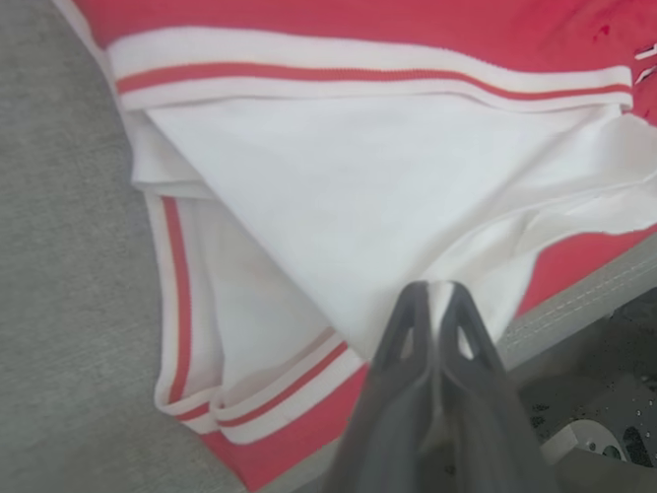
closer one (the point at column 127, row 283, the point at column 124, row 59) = The point at column 124, row 59.
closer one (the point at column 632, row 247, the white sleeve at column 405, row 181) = The white sleeve at column 405, row 181.
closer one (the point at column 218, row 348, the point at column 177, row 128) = The point at column 177, row 128.
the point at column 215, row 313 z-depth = 0.160 m.
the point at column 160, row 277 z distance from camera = 0.157 m.
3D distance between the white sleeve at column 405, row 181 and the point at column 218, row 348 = 0.077 m.
